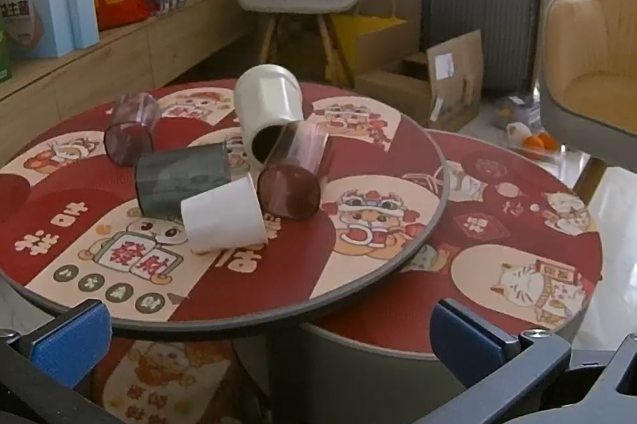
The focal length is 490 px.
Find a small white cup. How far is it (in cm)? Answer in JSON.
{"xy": [225, 212], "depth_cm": 40.2}
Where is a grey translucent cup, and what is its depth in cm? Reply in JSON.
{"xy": [179, 178], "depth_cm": 44.9}
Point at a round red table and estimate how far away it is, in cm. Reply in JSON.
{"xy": [44, 214], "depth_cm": 49.2}
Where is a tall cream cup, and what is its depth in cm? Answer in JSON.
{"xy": [271, 109], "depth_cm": 53.0}
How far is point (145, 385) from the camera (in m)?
0.77
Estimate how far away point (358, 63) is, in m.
1.58
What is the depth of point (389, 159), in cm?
56.8
